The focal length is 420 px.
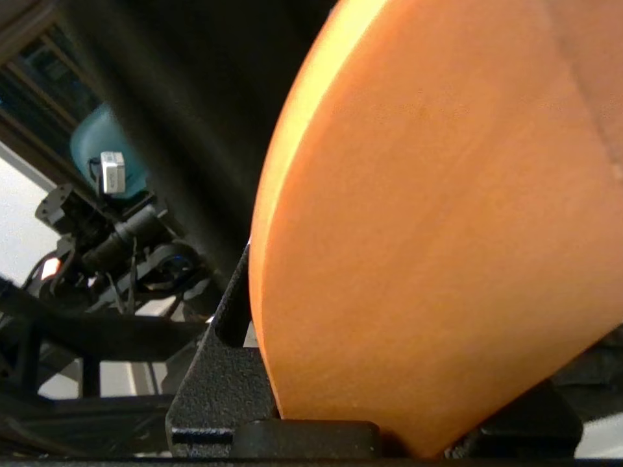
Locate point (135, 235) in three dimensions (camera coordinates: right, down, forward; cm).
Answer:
(-23.3, 0.2, 55.9)

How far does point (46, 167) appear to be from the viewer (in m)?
1.39

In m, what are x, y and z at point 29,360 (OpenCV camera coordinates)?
(-0.187, 0.084, 0.277)

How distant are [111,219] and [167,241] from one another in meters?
0.08

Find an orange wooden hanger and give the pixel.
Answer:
(477, 213)

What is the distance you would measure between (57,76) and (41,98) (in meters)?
0.09

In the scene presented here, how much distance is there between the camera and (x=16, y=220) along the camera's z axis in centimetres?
135.5

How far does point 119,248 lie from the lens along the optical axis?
0.56m

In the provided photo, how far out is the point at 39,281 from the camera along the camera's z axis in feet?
1.80

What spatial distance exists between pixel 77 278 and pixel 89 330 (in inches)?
10.92

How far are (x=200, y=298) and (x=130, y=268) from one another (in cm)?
11.5

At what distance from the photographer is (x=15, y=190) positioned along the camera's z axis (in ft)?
4.33

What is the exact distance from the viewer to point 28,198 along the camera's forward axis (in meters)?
1.34

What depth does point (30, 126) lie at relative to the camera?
1.32 meters

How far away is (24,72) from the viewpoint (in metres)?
1.26
